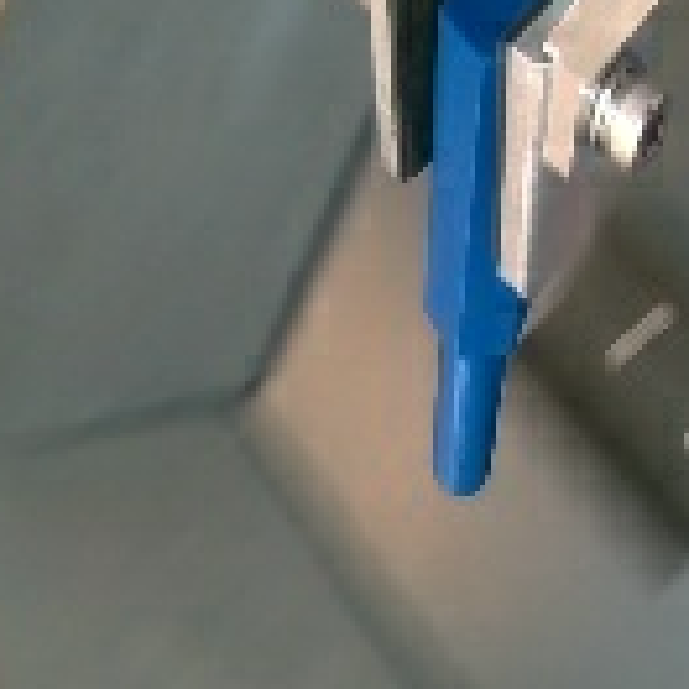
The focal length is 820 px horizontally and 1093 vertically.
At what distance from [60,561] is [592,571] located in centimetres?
32.6

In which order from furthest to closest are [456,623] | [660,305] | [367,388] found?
[367,388]
[456,623]
[660,305]

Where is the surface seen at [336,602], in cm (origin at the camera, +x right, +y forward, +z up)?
(-0.4, 50.7, -12.0)

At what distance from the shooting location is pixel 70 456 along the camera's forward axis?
1.844ft

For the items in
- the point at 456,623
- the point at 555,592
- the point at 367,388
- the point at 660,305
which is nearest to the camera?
the point at 660,305

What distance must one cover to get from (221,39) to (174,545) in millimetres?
236

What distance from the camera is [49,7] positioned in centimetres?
47.5

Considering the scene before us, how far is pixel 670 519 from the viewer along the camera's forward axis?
0.372 meters

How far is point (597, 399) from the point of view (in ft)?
1.327

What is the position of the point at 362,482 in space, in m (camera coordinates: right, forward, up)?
(0.013, 0.514, -0.065)

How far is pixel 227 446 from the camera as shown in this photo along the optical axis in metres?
0.561

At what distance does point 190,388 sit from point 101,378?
0.186 ft

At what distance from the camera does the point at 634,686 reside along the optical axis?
0.408 meters

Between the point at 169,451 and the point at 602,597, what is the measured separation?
294 mm

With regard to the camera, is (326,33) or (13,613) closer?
(326,33)

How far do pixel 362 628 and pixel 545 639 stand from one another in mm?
116

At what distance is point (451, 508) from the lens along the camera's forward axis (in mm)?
475

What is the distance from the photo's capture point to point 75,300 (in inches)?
21.07

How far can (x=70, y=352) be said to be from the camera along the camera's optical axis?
0.548 meters

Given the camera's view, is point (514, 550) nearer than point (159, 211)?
Yes

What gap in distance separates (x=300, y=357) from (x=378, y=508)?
9.3 cm

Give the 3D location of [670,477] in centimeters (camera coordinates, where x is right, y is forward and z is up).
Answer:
(16.0, 38.3, -4.9)

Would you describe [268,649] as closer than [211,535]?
Yes
